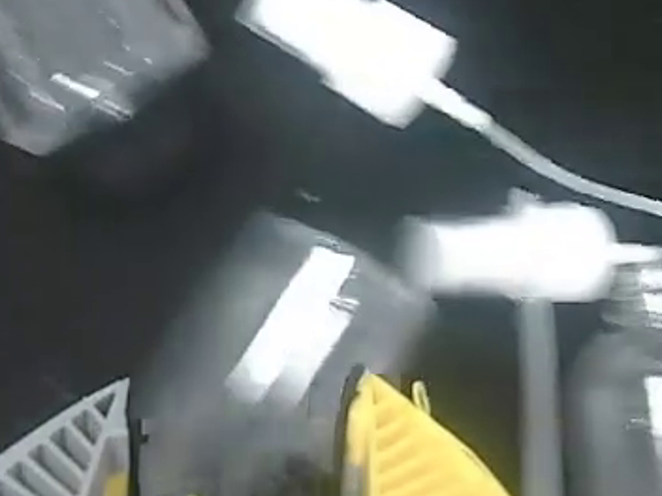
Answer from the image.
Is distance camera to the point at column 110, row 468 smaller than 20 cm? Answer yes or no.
Yes.
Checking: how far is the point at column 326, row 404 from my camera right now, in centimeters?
Estimated at 19.9 cm.
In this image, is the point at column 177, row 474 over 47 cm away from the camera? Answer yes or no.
No.
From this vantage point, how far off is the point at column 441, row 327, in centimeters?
About 20.9 cm from the camera.
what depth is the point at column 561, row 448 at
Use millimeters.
Maybe 216 mm.
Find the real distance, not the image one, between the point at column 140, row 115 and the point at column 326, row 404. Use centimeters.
Best guess: 8.0 cm.
